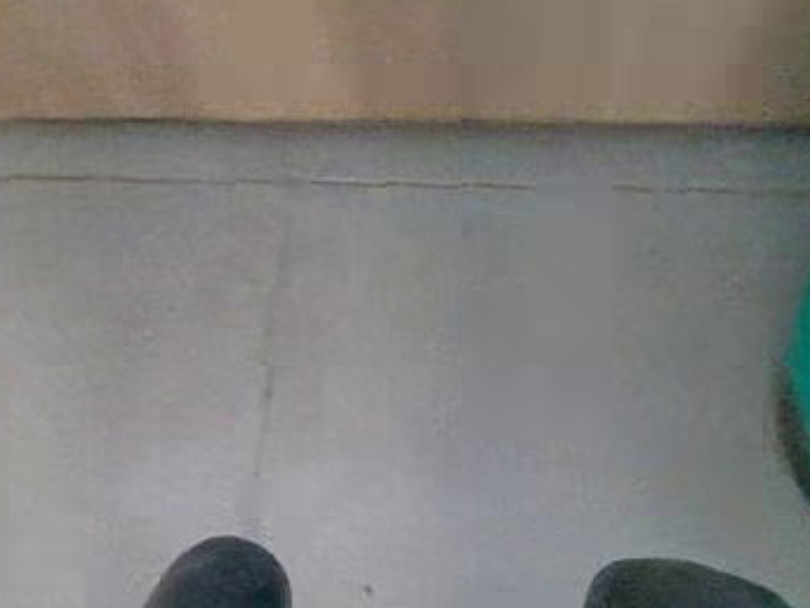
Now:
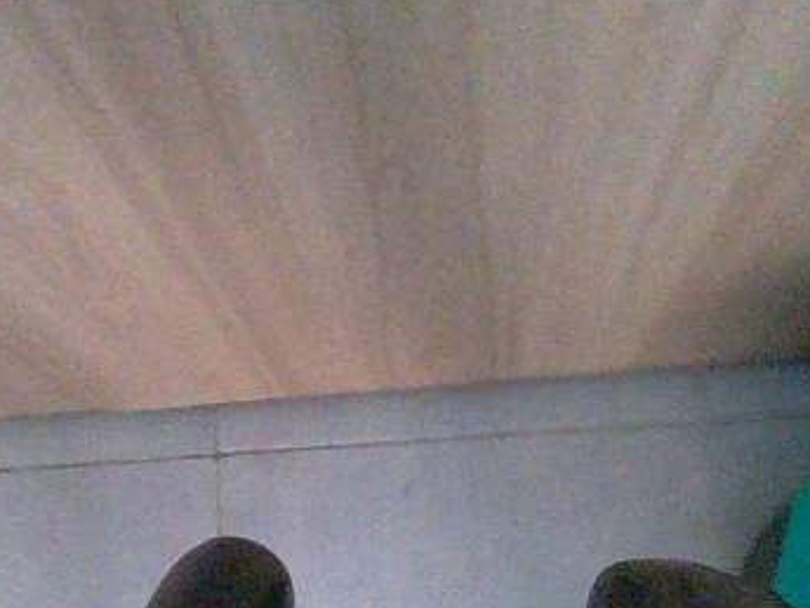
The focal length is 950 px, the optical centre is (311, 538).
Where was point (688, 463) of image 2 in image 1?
[750, 245]
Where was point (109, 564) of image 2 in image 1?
[166, 281]
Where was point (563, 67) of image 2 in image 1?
out of view
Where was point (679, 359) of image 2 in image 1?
[759, 124]
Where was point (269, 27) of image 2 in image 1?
out of view
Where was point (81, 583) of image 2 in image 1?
[136, 296]
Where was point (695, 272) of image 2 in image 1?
out of view
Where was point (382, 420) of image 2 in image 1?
[453, 172]
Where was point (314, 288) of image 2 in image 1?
out of view
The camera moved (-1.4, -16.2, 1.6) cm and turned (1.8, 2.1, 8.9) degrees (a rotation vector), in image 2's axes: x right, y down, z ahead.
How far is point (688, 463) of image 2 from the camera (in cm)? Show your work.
Same point in image 1: (750, 245)
Lens distortion: small
With the camera's turn undone = (750, 245) rotated by (-1.8, -2.1, -8.9) degrees = (658, 222)
Shift in y = 222 − 463 = -241 px
Pixels from centre = 222 − 538 = -316 px
Depth = (focal length × move down − pixels from centre × move ahead) / shift = (950 × (-16.2) − (-316) × 1.6) / (-241) = (-15390 − (-505.6)) / (-241) = -14884.4 / (-241) = 61.8 cm
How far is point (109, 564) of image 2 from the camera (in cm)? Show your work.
Same point in image 1: (166, 281)
Lens distortion: small
With the camera's turn undone = (166, 281) rotated by (-1.8, -2.1, -8.9) degrees = (96, 339)
Shift in y = 339 − 564 = -225 px
Pixels from centre = 339 − 538 = -199 px
Depth = (focal length × move down − pixels from centre × move ahead) / shift = (950 × (-16.2) − (-199) × 1.6) / (-225) = (-15390 − (-318.4)) / (-225) = -15071.6 / (-225) = 67.0 cm
